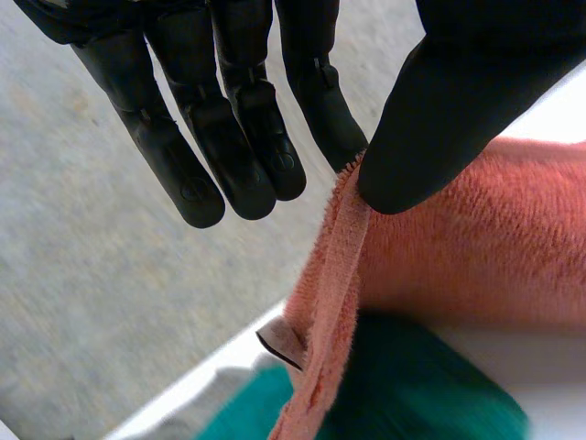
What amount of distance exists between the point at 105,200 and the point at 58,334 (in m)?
0.193

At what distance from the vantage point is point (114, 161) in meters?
0.501

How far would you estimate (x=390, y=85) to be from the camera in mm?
620

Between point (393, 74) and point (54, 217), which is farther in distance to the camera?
point (393, 74)

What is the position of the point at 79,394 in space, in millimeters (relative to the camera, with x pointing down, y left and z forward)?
(239, 299, 496)

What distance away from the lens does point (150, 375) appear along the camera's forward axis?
524 mm

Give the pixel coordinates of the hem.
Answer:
[336,266]

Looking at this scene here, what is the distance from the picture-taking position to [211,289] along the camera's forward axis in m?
0.546

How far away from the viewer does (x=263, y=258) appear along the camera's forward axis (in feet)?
1.866

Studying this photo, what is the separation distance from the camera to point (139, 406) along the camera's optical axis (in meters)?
0.521

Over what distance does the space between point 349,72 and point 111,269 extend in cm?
48.2

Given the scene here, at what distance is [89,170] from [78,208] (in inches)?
2.11

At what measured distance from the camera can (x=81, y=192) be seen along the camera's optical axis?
48.9cm

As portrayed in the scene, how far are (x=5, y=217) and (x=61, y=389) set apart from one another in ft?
0.799

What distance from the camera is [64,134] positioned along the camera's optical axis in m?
0.484

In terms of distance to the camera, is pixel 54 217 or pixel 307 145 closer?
pixel 54 217

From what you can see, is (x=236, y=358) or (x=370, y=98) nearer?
(x=236, y=358)

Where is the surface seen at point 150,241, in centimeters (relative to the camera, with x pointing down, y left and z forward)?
(2.7, 20.6, 51.6)
